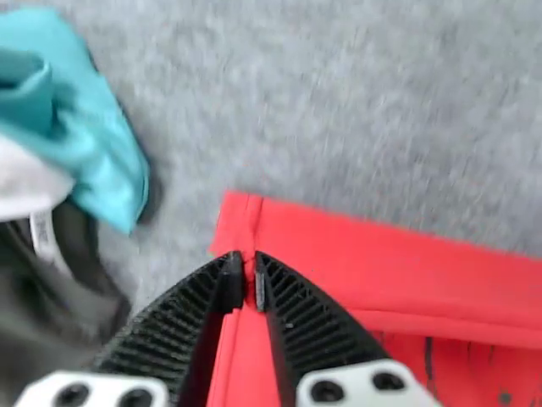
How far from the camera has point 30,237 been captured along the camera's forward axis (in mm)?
206

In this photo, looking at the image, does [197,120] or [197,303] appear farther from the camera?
[197,120]

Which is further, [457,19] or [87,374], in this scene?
[457,19]

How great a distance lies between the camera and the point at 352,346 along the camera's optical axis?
0.086 meters

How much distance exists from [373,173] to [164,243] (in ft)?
0.402

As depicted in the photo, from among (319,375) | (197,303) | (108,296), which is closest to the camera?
(319,375)

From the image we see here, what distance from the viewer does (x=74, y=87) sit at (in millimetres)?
214

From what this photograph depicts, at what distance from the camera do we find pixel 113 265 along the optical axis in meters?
0.212

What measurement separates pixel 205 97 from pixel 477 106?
0.495 ft

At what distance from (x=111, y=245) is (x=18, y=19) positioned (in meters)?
0.137

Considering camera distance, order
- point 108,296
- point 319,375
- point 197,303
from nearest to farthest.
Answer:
point 319,375 → point 197,303 → point 108,296

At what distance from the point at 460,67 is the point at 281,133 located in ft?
0.347

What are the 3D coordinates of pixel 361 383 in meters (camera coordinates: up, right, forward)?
(-0.035, 0.019, 0.073)

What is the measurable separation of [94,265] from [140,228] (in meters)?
0.031

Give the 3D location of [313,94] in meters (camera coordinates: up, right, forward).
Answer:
(0.059, 0.030, 0.218)

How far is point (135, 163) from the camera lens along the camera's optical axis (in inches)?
8.32

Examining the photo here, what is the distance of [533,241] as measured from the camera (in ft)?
0.692

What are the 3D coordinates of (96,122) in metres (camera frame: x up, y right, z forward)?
(0.042, -0.091, 0.213)

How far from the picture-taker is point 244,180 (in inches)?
8.49

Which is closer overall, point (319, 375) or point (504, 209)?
point (319, 375)

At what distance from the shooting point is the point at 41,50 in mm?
214

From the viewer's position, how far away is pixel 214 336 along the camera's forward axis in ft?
0.348

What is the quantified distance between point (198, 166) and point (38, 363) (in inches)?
5.25
